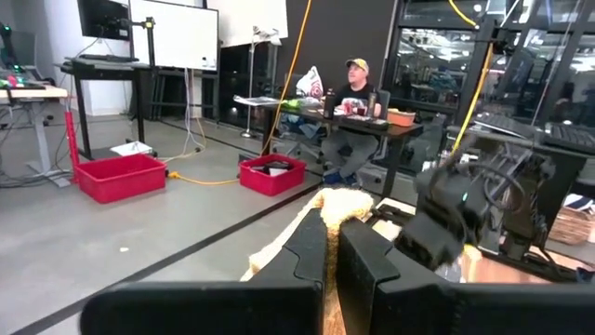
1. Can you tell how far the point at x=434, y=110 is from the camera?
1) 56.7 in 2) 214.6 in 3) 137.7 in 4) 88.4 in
3) 137.7 in
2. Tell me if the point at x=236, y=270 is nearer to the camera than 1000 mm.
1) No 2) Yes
1) No
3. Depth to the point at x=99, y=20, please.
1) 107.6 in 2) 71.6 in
1) 107.6 in
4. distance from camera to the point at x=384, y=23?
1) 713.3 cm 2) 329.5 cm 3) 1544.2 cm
2) 329.5 cm
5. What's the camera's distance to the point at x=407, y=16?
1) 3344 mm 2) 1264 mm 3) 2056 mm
1) 3344 mm
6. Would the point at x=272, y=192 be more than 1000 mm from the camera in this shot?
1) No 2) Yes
2) Yes
